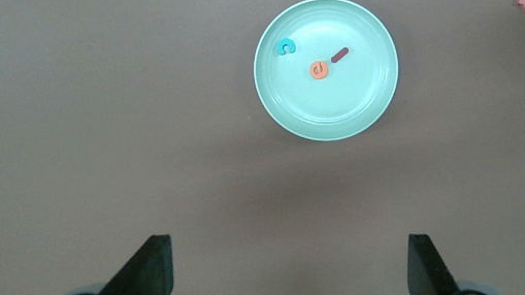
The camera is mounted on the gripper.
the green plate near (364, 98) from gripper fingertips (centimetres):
42
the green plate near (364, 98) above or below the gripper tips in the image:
above
